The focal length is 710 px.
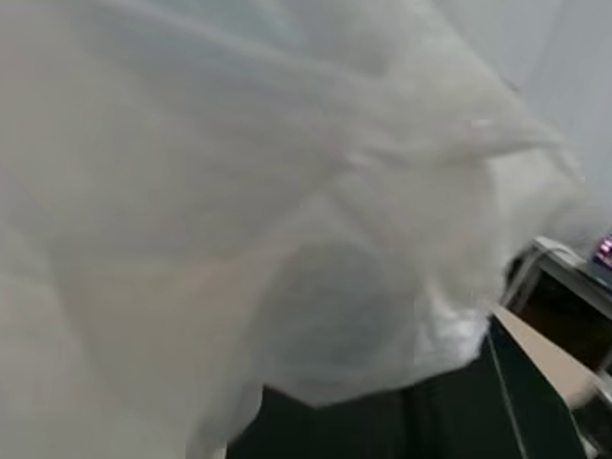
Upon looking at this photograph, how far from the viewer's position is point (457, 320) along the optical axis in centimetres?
6.5

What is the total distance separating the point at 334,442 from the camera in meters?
0.061

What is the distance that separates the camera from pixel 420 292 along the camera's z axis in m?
0.065

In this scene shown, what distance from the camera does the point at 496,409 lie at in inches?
2.39

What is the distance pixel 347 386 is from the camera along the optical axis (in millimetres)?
66

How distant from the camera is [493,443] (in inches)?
2.30

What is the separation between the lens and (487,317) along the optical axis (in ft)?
0.216
